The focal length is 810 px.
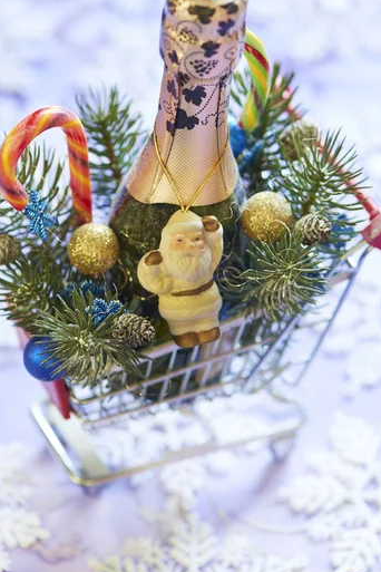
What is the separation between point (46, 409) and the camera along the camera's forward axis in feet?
2.62

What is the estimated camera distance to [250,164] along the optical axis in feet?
2.18

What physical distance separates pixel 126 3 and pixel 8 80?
219mm

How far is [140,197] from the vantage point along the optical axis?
1.90ft

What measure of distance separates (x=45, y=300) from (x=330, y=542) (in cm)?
36

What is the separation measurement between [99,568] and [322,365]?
312 mm

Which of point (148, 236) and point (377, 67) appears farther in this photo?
point (377, 67)

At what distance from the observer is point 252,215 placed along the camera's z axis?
0.58m

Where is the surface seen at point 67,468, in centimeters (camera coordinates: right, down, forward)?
(-11, 17, 75)

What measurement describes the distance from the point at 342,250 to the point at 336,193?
62 mm

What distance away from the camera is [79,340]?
546mm

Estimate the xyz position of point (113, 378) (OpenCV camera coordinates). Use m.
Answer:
(-0.06, 0.07, 0.62)

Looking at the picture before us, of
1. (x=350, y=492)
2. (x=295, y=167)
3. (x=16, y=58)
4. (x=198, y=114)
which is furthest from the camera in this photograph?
(x=16, y=58)

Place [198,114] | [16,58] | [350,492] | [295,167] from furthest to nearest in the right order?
[16,58], [350,492], [295,167], [198,114]

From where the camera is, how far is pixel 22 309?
597mm

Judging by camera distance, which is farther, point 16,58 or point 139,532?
point 16,58

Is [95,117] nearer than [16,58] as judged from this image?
Yes

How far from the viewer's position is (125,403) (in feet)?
2.22

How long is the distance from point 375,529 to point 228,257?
320 millimetres

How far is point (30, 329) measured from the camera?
0.61m

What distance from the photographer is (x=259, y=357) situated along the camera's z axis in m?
0.70

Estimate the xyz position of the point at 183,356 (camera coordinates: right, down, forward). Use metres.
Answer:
(-0.01, 0.06, 0.64)

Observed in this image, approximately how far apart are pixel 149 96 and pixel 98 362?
57 cm
